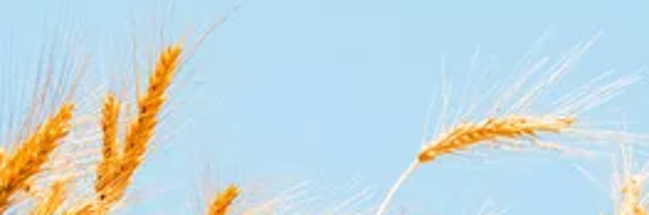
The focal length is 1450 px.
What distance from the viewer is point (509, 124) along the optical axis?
333 cm

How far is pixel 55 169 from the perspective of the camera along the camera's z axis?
7.69 ft

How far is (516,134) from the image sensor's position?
10.9 ft

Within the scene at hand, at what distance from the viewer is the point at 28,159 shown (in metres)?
2.23

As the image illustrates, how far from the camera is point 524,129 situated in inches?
131

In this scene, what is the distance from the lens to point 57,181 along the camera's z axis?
2.32m

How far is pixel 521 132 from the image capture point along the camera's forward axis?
3326mm

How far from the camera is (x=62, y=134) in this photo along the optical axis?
90.9 inches

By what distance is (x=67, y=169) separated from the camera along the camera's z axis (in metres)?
2.40
